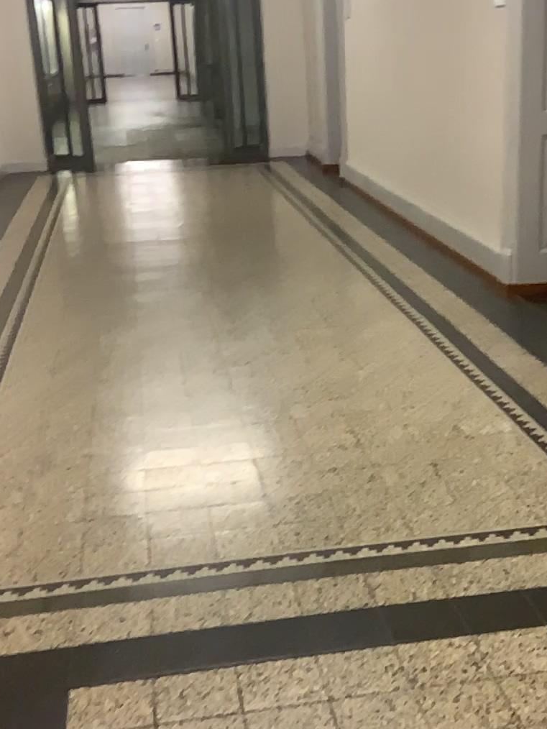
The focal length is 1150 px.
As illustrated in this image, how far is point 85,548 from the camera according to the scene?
351cm

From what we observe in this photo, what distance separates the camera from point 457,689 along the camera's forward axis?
263cm

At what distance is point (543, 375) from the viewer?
4829 mm

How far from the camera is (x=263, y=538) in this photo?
138 inches

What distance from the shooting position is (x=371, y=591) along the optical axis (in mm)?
3120

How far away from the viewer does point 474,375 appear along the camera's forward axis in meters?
4.87

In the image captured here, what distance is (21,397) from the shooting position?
16.2 feet

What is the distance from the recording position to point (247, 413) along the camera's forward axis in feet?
15.0
